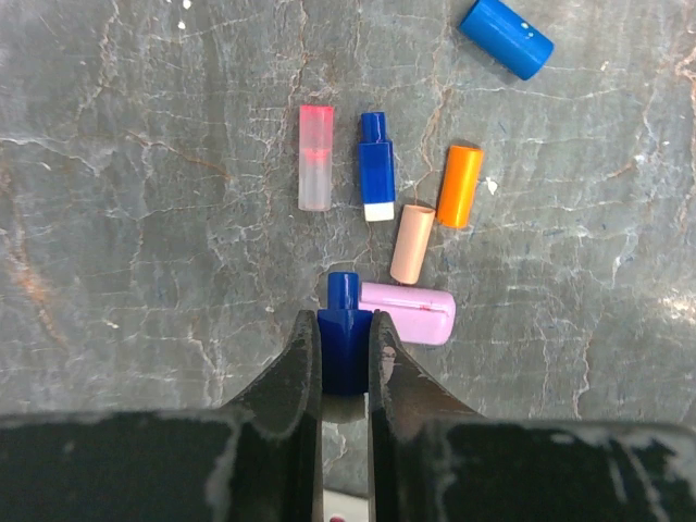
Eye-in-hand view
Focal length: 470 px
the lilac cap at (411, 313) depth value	0.188 m.
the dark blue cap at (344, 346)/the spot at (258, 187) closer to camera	The dark blue cap at (344, 346).
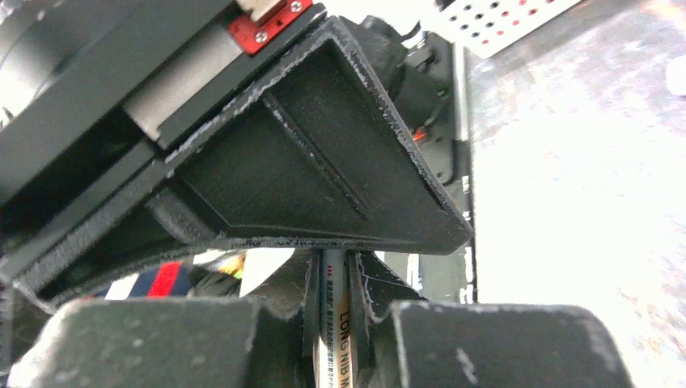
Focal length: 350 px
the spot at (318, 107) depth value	0.091 m.
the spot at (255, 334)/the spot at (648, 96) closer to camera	The spot at (255, 334).
